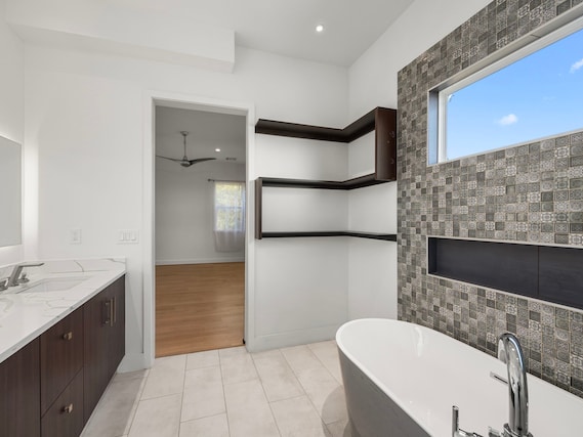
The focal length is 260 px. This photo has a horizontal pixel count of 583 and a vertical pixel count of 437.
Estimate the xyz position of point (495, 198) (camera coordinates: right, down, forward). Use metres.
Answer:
(1.13, -0.11, 1.54)

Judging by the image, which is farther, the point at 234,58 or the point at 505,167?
the point at 234,58

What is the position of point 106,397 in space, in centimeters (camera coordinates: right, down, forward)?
(-134, 129, 183)

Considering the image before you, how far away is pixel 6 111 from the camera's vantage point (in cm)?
174

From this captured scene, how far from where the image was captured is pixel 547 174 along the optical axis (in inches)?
52.2

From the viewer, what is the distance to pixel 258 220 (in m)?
2.50

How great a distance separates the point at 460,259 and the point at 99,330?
2.39 m

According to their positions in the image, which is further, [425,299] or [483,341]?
[425,299]

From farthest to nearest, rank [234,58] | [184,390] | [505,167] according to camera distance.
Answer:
[234,58]
[184,390]
[505,167]

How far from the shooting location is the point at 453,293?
1.78 meters

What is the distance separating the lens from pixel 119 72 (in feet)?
7.09

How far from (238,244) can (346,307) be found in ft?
16.0

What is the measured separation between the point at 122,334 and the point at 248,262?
1190mm

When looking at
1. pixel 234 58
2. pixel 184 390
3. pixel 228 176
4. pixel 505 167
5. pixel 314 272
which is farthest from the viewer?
pixel 228 176

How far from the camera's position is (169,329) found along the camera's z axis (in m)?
2.99

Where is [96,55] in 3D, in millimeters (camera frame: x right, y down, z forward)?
(-1616, -1348, 2106)

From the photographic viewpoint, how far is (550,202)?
1.31 meters

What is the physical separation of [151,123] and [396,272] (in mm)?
2455

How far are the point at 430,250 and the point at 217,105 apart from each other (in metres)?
2.17

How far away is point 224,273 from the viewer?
6.07m

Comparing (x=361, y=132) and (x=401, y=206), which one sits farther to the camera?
(x=361, y=132)

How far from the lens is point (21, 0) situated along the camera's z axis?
1.78 m

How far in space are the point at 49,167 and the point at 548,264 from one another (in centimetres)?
329
